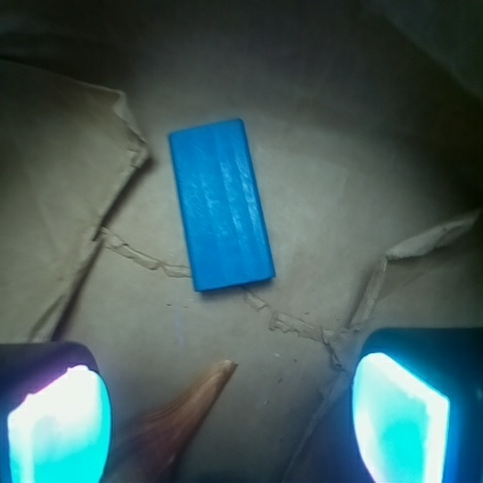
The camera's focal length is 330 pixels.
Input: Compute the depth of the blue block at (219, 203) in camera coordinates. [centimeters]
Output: 12 centimeters.
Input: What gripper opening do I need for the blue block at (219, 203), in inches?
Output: 1 inch.
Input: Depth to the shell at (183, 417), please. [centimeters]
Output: 12 centimeters.
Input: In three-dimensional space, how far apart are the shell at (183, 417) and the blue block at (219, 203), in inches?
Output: 3 inches.
